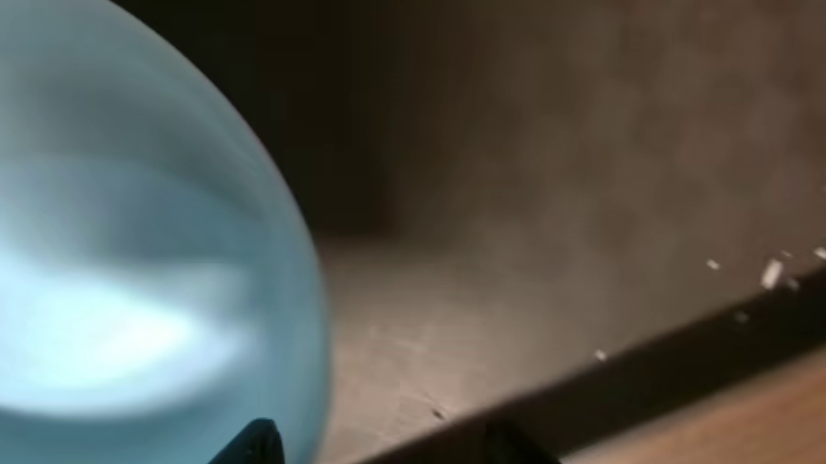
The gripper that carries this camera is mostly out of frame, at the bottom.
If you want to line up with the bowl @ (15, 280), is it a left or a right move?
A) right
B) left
B

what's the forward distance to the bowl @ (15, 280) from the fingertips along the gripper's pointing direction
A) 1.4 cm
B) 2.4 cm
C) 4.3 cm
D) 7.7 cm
C

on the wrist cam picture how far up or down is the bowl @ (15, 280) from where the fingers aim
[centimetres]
Up: 0.7 cm.

